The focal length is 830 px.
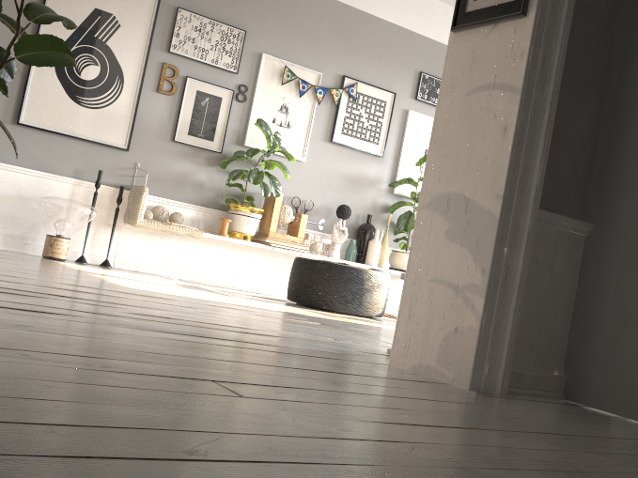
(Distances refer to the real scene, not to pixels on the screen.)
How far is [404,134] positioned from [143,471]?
6862 mm

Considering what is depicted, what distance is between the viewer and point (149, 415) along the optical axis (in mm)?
1348

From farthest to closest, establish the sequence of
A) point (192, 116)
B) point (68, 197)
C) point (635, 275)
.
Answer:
1. point (192, 116)
2. point (68, 197)
3. point (635, 275)

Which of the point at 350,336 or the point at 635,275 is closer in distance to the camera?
the point at 635,275

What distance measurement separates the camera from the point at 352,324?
189 inches

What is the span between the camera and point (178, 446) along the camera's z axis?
1.18 meters

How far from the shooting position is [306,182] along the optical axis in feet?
23.7

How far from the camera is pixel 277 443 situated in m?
1.31

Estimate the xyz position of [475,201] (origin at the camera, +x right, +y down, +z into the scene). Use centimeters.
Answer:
(50, -12, 261)

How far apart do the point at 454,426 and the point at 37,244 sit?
4962 millimetres

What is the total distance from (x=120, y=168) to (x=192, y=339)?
4.13 m

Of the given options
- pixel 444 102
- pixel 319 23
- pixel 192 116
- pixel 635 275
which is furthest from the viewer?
pixel 319 23

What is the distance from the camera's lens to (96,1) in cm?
622

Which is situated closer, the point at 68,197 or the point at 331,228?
the point at 68,197

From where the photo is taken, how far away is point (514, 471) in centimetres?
140

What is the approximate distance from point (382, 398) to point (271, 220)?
4.86 meters

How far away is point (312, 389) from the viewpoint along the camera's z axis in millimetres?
1950

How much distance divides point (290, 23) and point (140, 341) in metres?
5.23

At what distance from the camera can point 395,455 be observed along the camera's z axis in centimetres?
137

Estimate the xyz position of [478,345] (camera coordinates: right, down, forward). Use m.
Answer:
(0.48, 0.32, 2.49)

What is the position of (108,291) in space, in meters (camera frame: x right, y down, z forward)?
(-0.96, 0.24, 3.89)

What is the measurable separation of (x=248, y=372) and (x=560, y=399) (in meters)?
1.19

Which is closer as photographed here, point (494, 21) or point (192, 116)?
point (494, 21)
